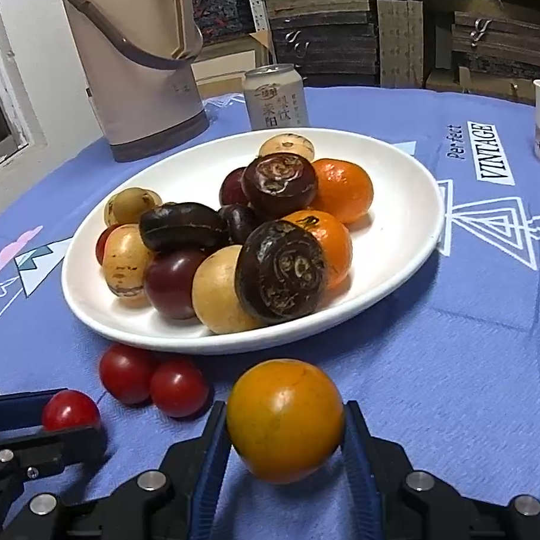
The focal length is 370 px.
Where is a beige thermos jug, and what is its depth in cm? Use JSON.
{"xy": [135, 62], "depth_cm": 34.1}
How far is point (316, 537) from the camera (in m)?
0.12
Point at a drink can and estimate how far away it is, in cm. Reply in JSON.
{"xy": [275, 97], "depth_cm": 32.2}
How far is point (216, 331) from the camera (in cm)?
16.3
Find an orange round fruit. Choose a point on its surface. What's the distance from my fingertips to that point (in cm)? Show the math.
Where the fingertips would meet: pixel (287, 422), depth ≈ 12.9 cm
Orange round fruit: pixel (284, 406), depth ≈ 10.0 cm
Forward = object depth - fingertip depth = 10.0 - 12.9 = -2.9 cm
Right of the fingertips ≈ -0.1 cm
Down from the fingertips ≈ -1.3 cm
Total distance = sqrt(forward^2 + right^2 + down^2) = sqrt((-2.9)^2 + (-0.1)^2 + (-1.3)^2) = 3.2 cm
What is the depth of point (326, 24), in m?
0.98
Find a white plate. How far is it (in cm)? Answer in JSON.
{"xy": [390, 247], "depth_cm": 20.8}
